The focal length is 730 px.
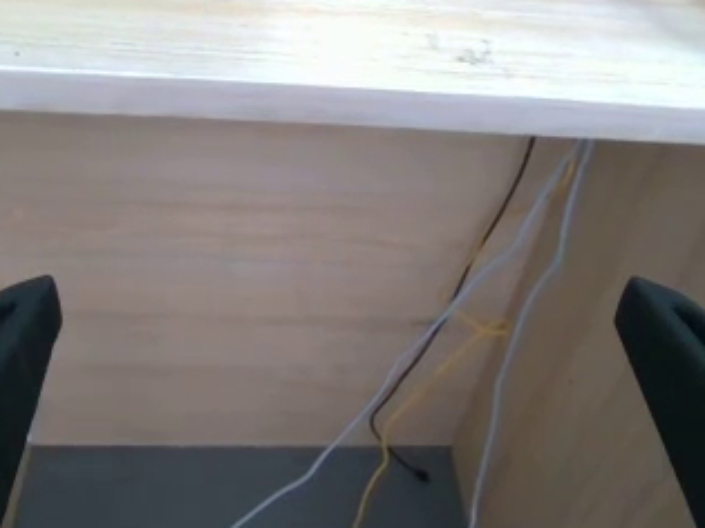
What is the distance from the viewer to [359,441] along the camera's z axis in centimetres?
126.7

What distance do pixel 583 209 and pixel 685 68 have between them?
57.7 centimetres

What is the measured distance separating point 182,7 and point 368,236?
672 millimetres

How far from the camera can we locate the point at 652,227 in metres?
0.78

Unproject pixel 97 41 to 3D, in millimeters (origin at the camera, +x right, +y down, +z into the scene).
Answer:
(-97, -84, 282)

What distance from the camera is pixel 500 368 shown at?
1.11 m

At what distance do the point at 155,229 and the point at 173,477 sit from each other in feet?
1.57

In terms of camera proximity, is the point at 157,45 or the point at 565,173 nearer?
the point at 157,45

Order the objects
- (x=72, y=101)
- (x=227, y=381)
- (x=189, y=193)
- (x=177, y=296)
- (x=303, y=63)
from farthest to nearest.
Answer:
(x=227, y=381) → (x=177, y=296) → (x=189, y=193) → (x=303, y=63) → (x=72, y=101)

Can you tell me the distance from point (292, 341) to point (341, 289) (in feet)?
0.40

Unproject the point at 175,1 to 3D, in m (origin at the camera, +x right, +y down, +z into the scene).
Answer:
(-0.076, -0.112, 0.322)

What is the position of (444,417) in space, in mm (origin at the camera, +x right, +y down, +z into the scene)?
(152, 260, 1248)

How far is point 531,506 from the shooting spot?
99.5 centimetres

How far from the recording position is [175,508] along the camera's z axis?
3.781ft

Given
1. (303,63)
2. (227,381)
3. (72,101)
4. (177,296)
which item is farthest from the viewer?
(227,381)

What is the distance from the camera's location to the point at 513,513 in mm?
1047

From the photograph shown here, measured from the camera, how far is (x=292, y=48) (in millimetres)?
299

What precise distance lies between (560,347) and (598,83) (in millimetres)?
672

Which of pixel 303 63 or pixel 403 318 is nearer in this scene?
pixel 303 63

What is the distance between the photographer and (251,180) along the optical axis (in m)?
0.90

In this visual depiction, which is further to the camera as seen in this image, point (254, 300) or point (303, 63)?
point (254, 300)

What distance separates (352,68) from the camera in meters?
0.29

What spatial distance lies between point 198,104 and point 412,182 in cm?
67.7
